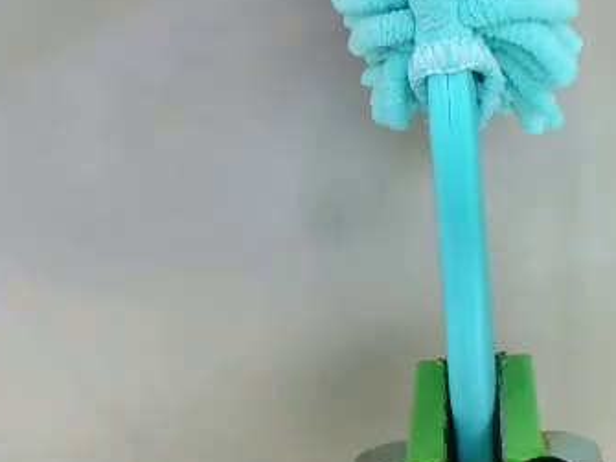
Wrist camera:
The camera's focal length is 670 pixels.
Depth of the point at <155, 45> from the viewer? (Unit: centimetres) Return JSON.
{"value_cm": 28.7}
Could you estimate how far the point at <258, 135> is from the camera? (Unit: centimetres) Return JSON.
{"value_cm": 28.5}
What distance separates the point at <289, 41> from the camera? (Unit: centimetres) Return JSON.
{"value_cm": 28.2}
